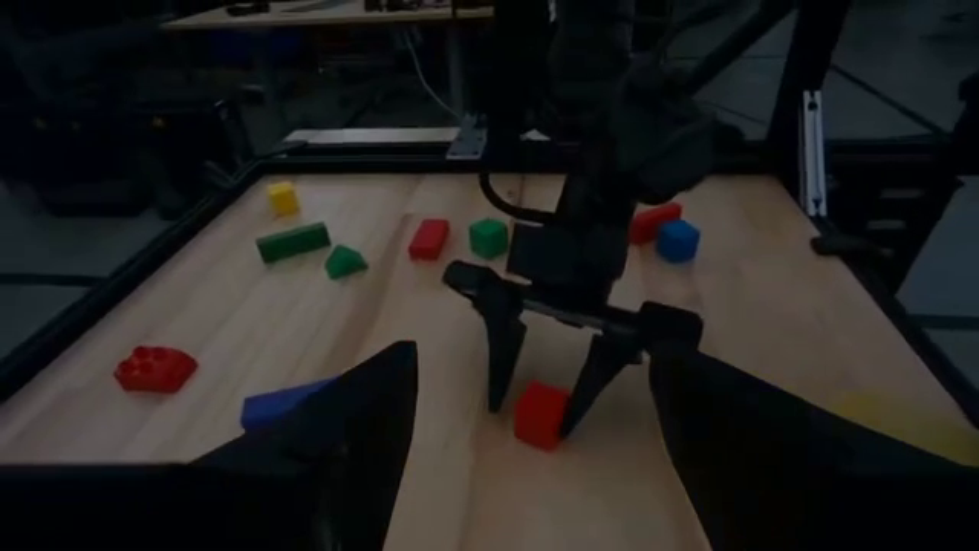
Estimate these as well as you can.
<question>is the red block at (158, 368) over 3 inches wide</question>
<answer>no</answer>
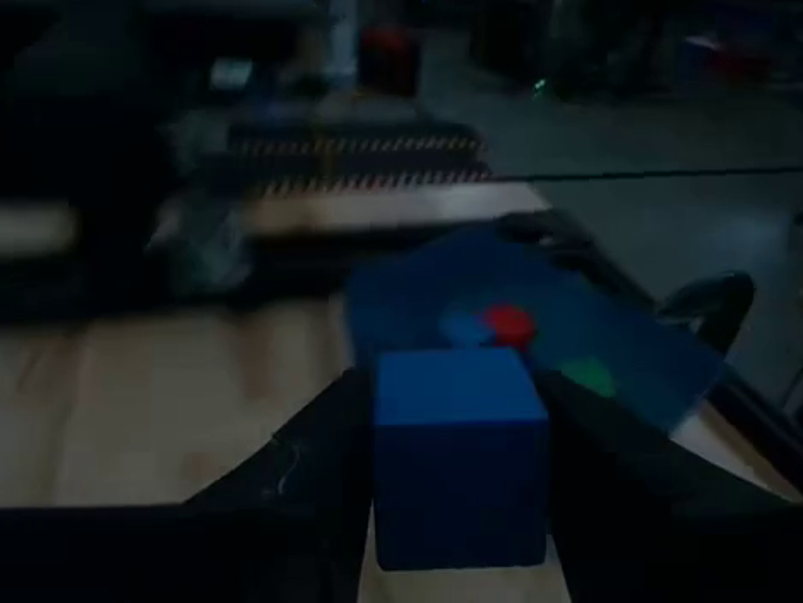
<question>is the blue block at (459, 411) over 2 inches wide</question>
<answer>no</answer>
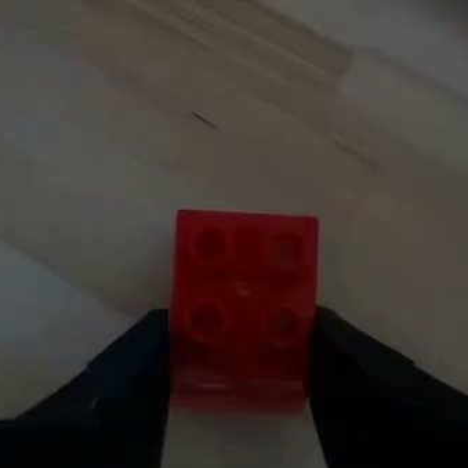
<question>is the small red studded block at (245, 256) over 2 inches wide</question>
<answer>no</answer>
